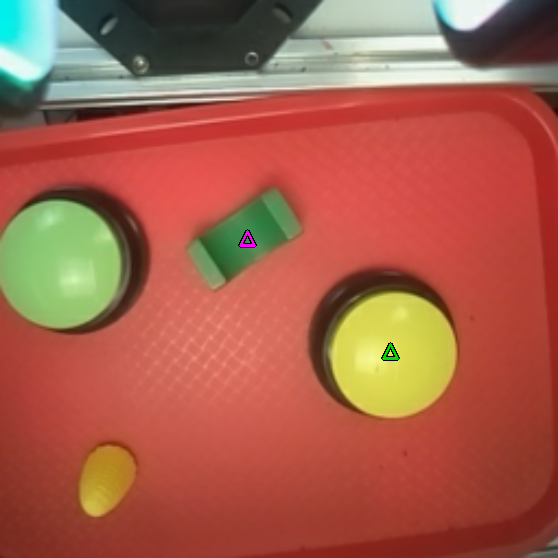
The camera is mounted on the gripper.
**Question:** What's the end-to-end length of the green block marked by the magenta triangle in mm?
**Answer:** 61 mm.

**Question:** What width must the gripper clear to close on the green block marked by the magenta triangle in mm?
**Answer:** I'd estimate 30 mm.

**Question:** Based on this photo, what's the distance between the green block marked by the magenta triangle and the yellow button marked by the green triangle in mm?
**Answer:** approx 101 mm

